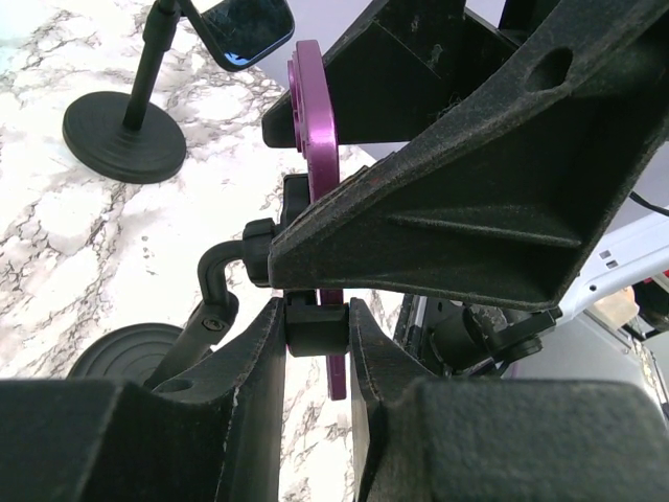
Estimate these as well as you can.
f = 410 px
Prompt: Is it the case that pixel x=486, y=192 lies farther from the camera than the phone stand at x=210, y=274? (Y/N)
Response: N

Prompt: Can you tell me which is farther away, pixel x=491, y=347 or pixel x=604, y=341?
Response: Pixel x=604, y=341

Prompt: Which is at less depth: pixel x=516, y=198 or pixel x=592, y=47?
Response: Pixel x=592, y=47

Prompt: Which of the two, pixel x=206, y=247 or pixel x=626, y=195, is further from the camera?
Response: Pixel x=206, y=247

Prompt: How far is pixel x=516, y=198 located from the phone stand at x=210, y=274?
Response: Approximately 12.9 cm

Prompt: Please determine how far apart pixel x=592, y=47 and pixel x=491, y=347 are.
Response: Approximately 37.9 cm

